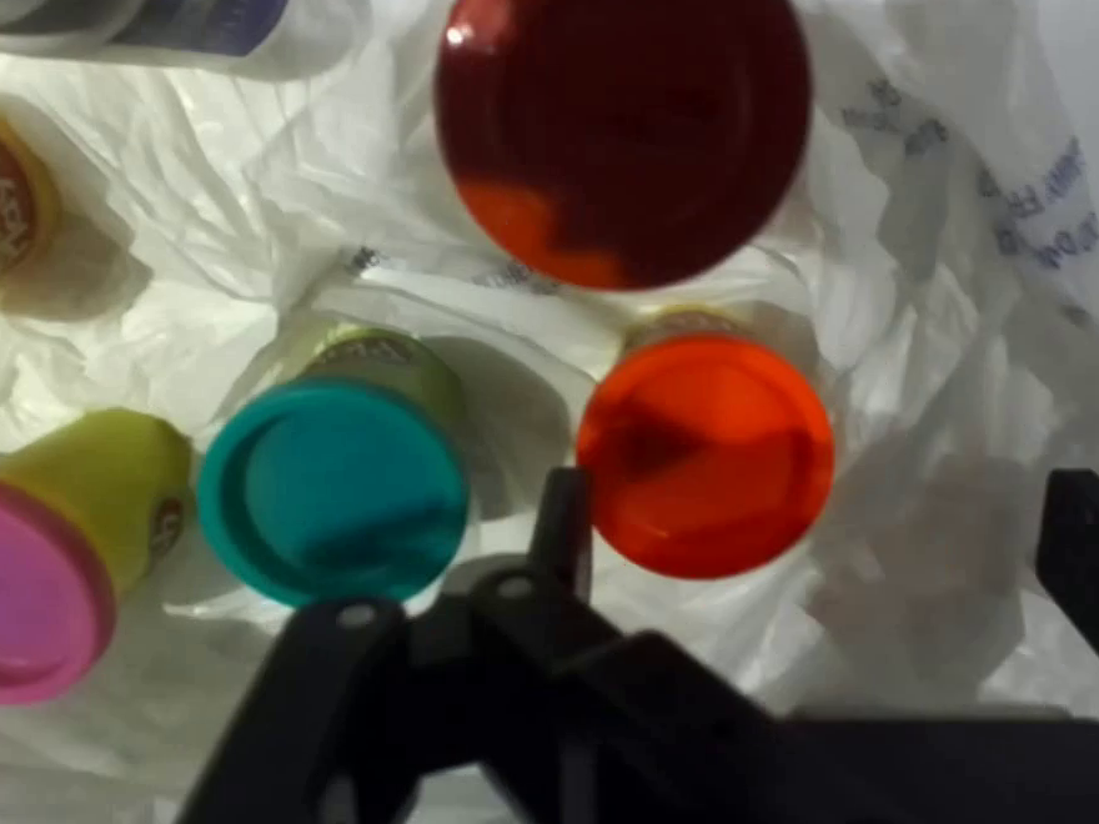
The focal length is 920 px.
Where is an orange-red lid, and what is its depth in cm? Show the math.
Pixel: (621, 76)
Opposite edges: (436, 107), (809, 107)
Span in pixels = 809 − 436 = 373 px
Actual span ≈ 4.3 cm
Distance from the camera = focal length × actual span / span in pixels = 920 × 4.3 / 373 = 10.6 cm
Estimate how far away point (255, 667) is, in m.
0.24
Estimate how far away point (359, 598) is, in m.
0.11
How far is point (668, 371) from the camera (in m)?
0.17
